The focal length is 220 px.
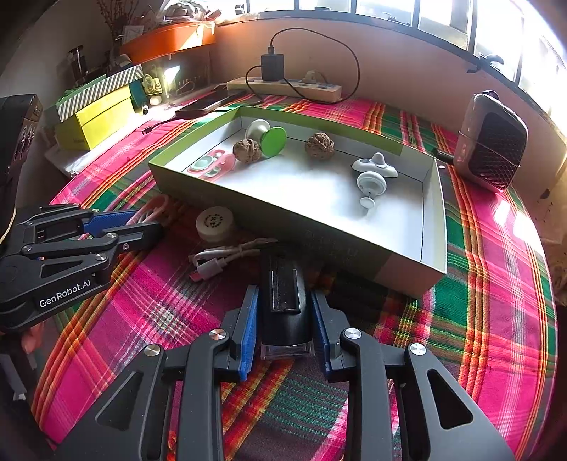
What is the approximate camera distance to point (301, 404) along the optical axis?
90 mm

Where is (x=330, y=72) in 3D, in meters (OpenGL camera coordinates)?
(0.115, 0.394, -0.400)

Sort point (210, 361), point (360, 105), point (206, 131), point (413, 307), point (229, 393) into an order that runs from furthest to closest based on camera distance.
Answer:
point (360, 105) > point (206, 131) > point (413, 307) > point (229, 393) > point (210, 361)

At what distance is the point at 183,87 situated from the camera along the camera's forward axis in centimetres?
43.7

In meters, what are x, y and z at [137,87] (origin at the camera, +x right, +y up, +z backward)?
(-0.403, 0.418, -0.398)

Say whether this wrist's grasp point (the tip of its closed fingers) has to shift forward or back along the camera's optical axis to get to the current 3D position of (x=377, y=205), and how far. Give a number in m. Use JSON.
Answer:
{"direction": "forward", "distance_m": 0.046}

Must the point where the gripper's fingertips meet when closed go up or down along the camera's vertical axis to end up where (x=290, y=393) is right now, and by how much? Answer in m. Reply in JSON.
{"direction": "down", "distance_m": 0.046}

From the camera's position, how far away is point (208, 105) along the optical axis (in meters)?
0.31

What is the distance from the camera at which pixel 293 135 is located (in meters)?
0.24

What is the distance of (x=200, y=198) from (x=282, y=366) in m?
0.13

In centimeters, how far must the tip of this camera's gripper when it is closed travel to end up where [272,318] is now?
3.0

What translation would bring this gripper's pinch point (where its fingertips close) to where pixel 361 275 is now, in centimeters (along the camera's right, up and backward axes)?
(5.0, 1.3, -0.3)

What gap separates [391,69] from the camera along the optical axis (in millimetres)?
330

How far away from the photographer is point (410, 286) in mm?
116

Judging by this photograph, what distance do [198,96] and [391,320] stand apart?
0.59 metres

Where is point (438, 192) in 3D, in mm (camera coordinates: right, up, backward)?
(131, 38, -146)

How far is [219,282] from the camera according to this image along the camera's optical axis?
134mm

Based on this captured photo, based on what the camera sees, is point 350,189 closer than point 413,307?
No

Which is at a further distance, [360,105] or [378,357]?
[360,105]

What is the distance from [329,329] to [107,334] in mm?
145

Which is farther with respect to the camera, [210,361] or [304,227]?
[304,227]

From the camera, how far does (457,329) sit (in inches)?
4.18

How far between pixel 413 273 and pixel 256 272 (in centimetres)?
9.7

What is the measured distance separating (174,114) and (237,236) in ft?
1.15

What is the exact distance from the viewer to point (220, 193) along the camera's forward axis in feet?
0.46

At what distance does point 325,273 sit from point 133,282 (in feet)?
0.45

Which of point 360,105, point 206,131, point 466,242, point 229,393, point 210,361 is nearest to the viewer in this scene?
point 210,361
